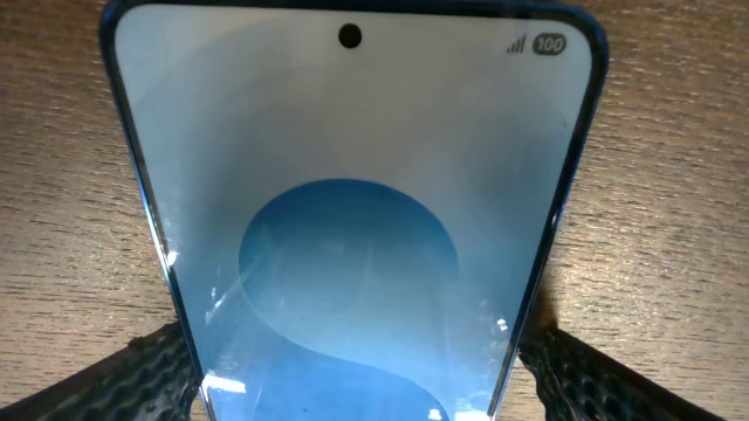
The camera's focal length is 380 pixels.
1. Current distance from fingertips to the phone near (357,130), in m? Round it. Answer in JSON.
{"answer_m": 0.06}
